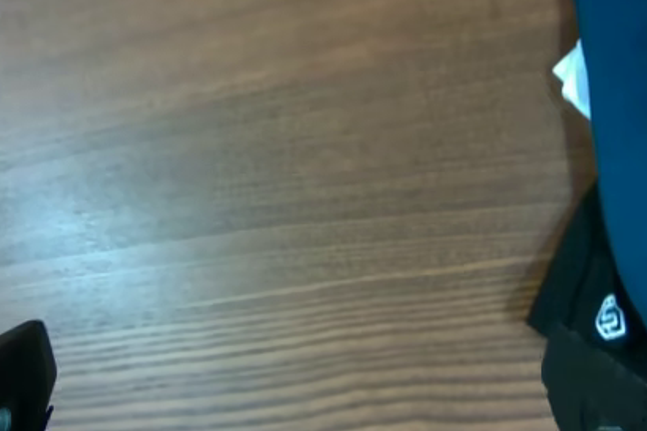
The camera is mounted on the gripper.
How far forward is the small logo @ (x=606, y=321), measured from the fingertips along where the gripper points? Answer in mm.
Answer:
~108 mm
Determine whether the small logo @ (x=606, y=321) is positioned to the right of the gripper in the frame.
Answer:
yes
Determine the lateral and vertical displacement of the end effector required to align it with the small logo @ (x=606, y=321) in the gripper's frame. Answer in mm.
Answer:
right 133 mm, then down 90 mm
